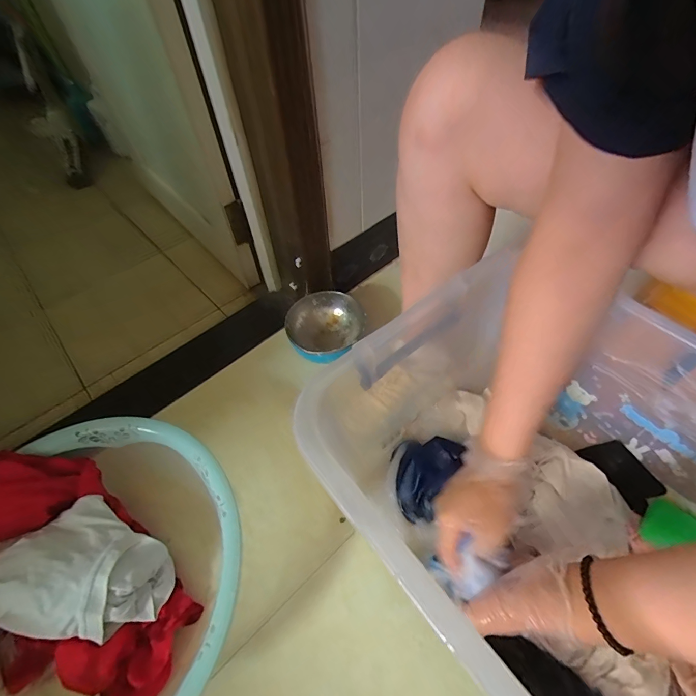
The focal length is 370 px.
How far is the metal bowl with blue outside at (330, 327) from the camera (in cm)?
70.7
